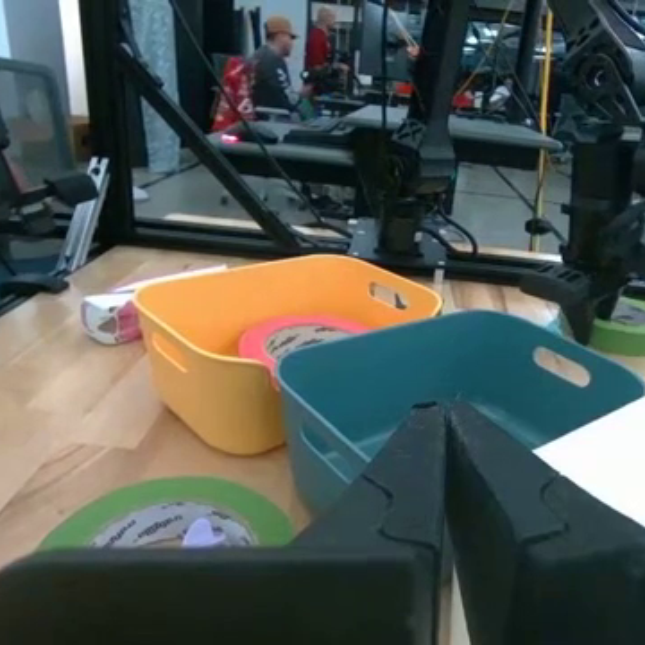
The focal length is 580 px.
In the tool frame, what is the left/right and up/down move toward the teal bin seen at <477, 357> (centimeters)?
You'd move 5.5cm right and 12.3cm down.
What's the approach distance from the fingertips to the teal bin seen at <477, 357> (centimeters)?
I'd say 31.0cm.
